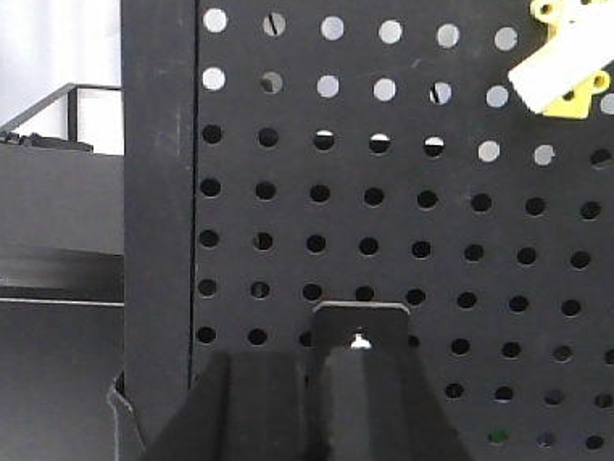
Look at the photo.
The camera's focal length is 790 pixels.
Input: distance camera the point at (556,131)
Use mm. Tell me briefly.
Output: The depth of the point at (556,131) is 224 mm.
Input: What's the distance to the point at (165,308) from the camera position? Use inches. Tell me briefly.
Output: The point at (165,308) sits 9.5 in from the camera.
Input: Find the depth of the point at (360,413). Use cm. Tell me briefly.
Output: In camera coordinates, the point at (360,413) has a depth of 9.1 cm.
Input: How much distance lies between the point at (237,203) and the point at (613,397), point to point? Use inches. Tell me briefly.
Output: The real-world distance between the point at (237,203) and the point at (613,397) is approximately 5.3 in.
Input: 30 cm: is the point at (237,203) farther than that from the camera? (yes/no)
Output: No
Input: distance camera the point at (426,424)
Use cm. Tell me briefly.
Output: The point at (426,424) has a depth from the camera of 9.0 cm.
